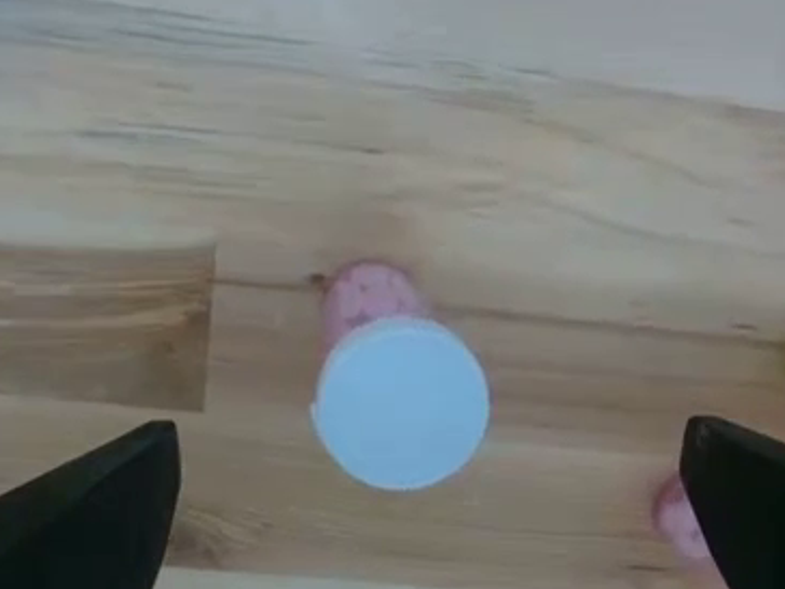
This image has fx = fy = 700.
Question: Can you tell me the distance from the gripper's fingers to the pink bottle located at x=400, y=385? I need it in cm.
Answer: 1.4 cm

